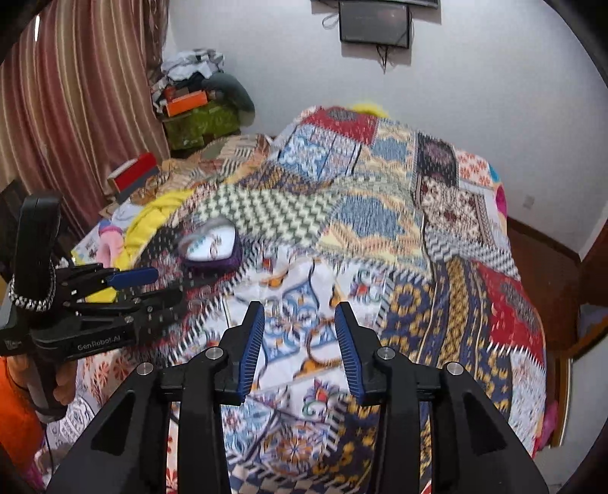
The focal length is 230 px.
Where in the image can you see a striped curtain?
(76, 95)

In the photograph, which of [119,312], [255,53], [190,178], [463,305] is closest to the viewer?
[119,312]

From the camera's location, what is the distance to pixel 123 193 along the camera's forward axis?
93.4cm

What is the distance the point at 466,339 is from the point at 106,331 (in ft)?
1.061

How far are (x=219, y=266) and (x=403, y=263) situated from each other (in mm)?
252

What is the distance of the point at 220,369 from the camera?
2.87 inches

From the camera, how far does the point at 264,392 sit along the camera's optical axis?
0.689ft

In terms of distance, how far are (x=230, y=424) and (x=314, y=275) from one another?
20.2cm

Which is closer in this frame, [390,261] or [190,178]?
[390,261]

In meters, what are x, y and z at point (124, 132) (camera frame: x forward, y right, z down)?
(1.242, -1.295, -0.897)

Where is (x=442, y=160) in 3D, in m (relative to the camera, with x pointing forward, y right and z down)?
(0.576, 0.443, -0.274)

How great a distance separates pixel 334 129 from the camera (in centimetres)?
66.0

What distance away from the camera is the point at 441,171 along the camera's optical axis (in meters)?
0.564

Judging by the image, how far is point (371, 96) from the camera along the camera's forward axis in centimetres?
116.0

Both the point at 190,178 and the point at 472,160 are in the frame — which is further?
the point at 190,178

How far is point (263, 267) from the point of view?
32.9 cm

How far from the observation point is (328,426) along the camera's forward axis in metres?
0.170

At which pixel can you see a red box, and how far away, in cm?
(133, 175), 96.1 cm

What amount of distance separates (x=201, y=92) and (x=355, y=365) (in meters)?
1.671
